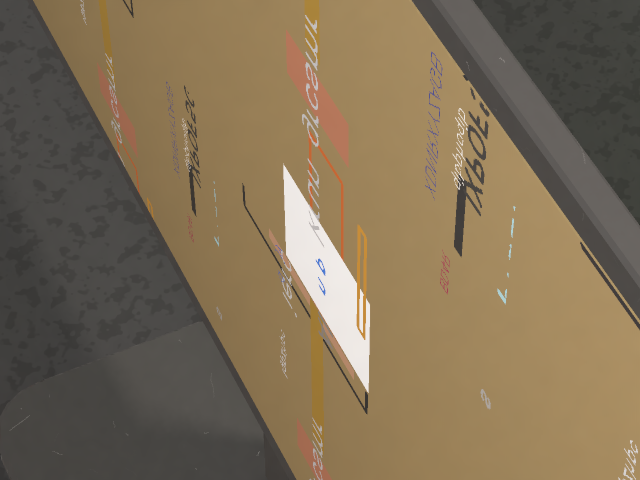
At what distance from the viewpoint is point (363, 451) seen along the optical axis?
0.630 m

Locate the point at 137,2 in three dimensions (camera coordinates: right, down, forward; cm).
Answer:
(-6.1, -8.0, 70.3)

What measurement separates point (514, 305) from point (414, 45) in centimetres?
6.2

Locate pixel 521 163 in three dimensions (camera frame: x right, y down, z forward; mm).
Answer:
(42, -16, 432)

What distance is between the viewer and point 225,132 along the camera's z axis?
65.3 centimetres

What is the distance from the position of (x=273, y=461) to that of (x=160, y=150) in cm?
13.3

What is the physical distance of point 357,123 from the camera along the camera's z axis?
525mm

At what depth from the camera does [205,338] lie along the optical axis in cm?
86.5

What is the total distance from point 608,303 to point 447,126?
6.9 centimetres

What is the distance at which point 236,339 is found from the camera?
0.740 m

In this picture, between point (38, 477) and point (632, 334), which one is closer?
point (632, 334)

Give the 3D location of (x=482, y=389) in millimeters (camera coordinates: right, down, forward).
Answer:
(39, 36, 506)

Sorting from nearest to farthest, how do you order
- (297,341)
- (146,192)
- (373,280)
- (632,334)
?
(632,334)
(373,280)
(297,341)
(146,192)

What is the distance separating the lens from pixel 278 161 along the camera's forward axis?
23.89 inches

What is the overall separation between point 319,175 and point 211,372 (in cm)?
29.4

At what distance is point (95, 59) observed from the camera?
801mm

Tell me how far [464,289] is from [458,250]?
1.1 cm

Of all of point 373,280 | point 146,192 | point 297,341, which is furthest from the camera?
point 146,192

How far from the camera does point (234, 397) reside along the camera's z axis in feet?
2.777

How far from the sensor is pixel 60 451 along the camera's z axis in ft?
2.725

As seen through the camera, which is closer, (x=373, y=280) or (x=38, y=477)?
(x=373, y=280)

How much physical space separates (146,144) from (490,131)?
0.341 meters
